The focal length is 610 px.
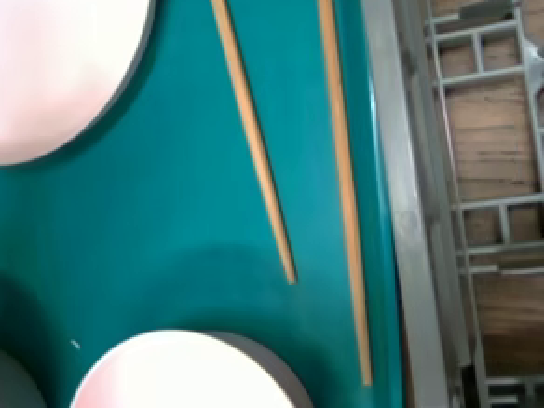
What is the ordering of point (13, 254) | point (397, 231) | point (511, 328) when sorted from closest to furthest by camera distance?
point (397, 231)
point (511, 328)
point (13, 254)

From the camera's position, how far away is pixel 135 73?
12.48 inches

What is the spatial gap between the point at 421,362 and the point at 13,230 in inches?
10.17

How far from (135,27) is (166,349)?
0.539 ft

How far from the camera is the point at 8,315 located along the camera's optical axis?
350 millimetres

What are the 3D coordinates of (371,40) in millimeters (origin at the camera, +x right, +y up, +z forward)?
(30, 49, 176)

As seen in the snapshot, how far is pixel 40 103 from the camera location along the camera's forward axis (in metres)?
0.34

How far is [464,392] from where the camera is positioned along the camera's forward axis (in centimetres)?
21.6

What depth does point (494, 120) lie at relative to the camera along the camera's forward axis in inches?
10.11

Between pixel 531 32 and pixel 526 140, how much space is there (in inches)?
1.80

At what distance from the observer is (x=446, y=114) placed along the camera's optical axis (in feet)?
0.84

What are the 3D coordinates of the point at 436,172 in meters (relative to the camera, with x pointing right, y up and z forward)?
(0.056, 0.011, 0.207)

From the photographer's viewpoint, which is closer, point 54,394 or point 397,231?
point 397,231

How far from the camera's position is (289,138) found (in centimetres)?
28.9

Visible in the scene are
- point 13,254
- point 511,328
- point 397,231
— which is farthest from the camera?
point 13,254

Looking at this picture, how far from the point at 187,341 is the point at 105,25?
174 millimetres

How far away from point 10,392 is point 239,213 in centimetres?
14.8

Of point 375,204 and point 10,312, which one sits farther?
point 10,312

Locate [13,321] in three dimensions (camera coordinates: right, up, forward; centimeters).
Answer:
(-14.7, -6.6, 34.9)

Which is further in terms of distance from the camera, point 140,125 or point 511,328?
point 140,125

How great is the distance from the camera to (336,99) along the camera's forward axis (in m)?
0.28

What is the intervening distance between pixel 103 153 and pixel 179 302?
0.295 feet

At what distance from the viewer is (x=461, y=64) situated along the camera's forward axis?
25.7 cm
